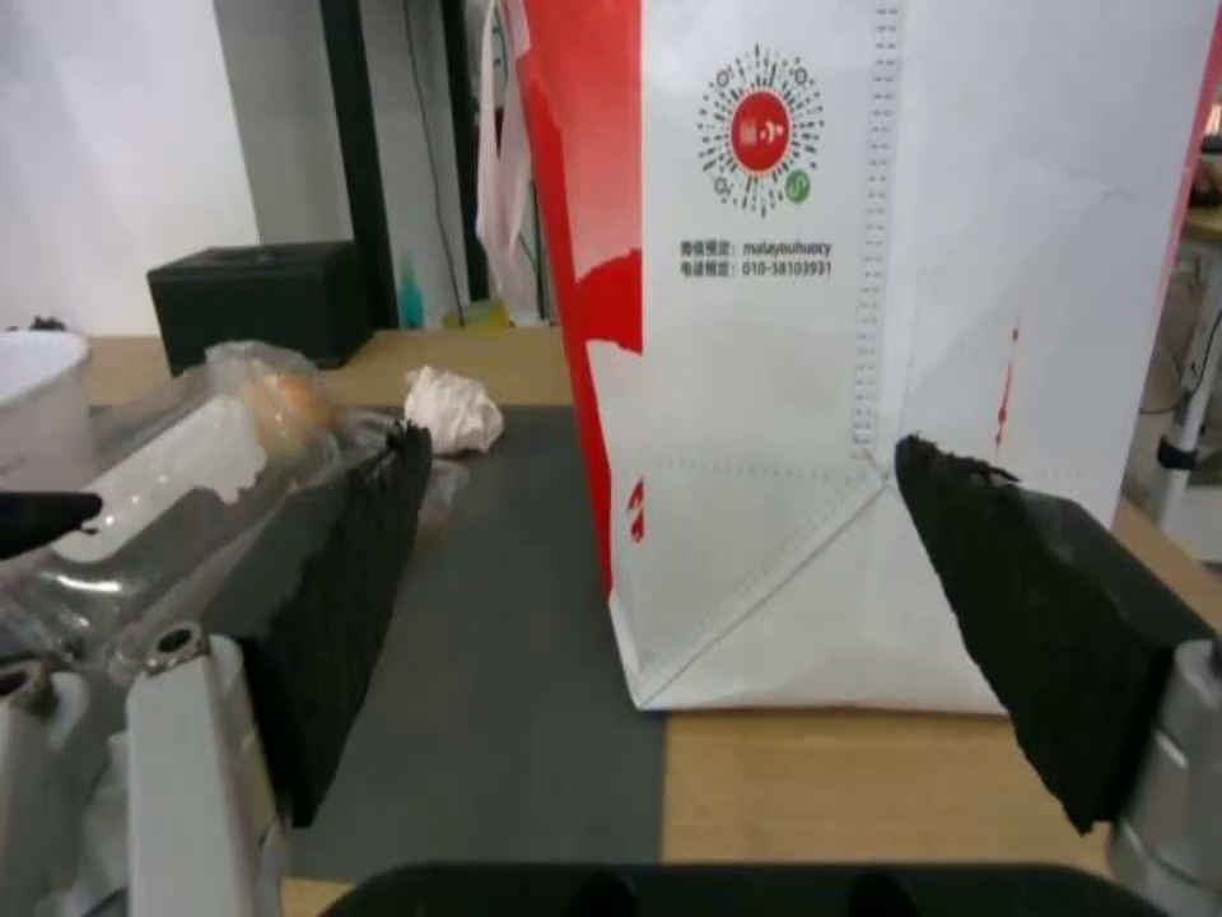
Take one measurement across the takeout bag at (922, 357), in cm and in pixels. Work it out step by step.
Actual size ≈ 24.8 cm
Opposite edges: (569, 357), (1150, 357)
Apparent size = 1150 - 569 = 581 px
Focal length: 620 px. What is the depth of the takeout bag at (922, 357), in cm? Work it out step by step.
Depth = focal length * actual size / apparent size = 620 * 24.8 / 581 = 26.5 cm
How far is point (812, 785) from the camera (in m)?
0.284
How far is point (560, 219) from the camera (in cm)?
29.4
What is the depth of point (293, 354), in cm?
55.7
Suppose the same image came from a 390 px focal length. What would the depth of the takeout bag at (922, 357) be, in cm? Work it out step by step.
Depth = focal length * actual size / apparent size = 390 * 24.8 / 581 = 16.6 cm
